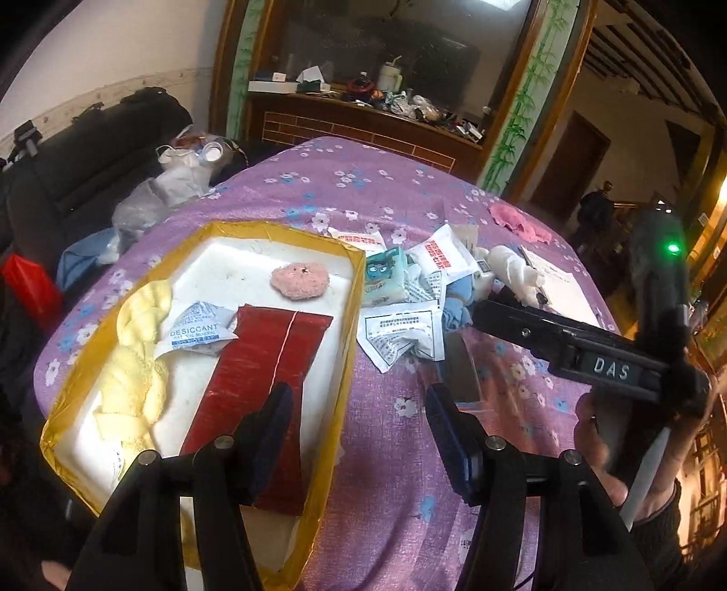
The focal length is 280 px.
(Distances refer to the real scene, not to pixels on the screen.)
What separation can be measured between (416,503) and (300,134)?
1.428 meters

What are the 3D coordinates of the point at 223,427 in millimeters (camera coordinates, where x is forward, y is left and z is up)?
(148, 84, -71)

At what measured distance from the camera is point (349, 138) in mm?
1100

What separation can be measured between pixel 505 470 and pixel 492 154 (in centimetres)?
145.0

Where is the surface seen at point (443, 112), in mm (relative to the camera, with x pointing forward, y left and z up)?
(1028, -399, 945)

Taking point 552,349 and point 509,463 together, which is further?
point 552,349

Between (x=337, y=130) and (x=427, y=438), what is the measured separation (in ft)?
4.253

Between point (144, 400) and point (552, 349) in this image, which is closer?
point (552, 349)

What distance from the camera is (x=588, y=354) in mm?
87

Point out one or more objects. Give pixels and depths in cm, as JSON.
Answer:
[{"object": "teal pack", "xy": [385, 277], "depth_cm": 27.5}, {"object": "yellow-edged box", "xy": [354, 290], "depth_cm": 25.2}]

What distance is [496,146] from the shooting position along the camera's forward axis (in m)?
1.084

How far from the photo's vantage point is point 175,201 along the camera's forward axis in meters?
0.785

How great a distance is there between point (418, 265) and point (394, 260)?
1.43 inches

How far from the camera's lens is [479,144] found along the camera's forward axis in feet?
3.378

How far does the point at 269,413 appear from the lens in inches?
3.60

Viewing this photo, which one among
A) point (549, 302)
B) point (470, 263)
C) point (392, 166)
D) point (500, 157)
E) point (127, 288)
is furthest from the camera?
point (500, 157)

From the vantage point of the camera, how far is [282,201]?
1.267 feet

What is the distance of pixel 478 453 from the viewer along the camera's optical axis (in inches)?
2.75
